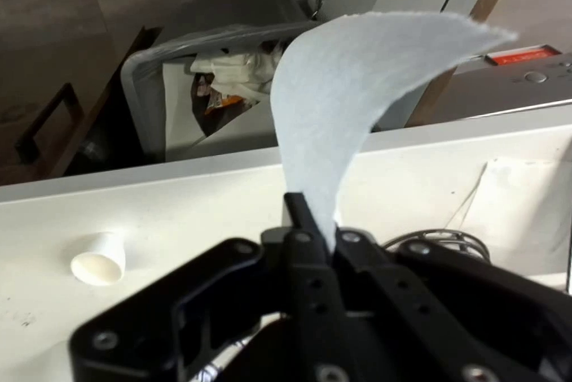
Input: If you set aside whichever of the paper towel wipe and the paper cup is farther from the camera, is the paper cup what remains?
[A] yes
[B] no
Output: [B]
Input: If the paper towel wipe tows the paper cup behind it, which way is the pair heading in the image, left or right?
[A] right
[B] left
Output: [A]
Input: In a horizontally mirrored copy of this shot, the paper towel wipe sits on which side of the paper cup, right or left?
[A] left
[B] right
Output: [A]
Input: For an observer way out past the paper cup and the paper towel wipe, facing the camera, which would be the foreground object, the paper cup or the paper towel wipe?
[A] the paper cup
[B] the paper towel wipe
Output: [A]
